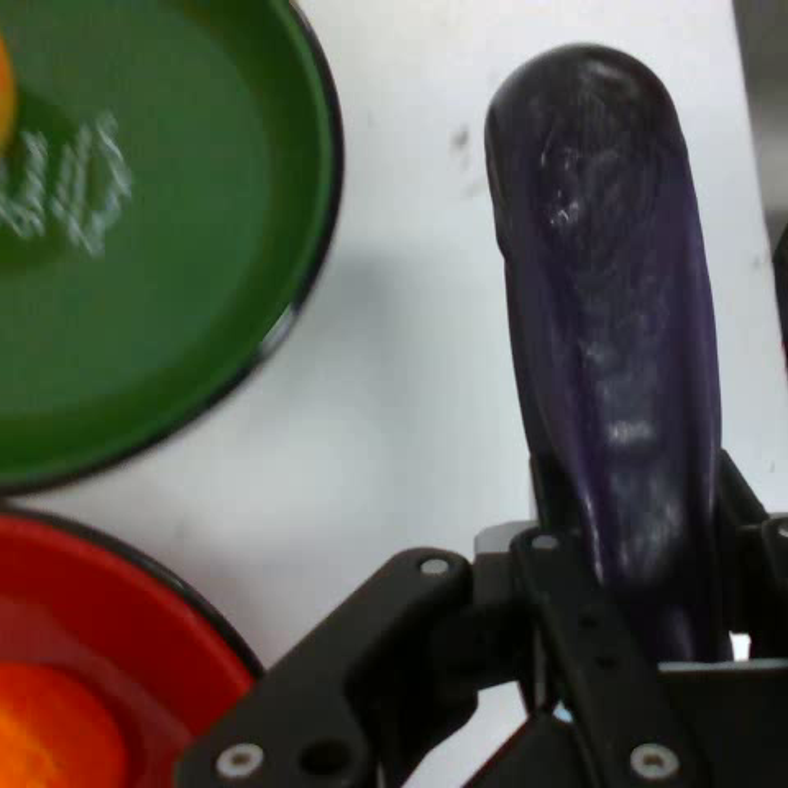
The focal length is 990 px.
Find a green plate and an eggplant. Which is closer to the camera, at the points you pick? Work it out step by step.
Green plate: at (163, 265), depth ≈ 34.6 cm
Eggplant: at (613, 329), depth ≈ 17.6 cm
Depths: 17.6 < 34.6
Closer to the camera: eggplant
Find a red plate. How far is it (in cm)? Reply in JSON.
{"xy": [63, 593], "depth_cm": 29.2}
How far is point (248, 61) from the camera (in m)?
0.352
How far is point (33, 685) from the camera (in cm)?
28.5
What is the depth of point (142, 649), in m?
0.299
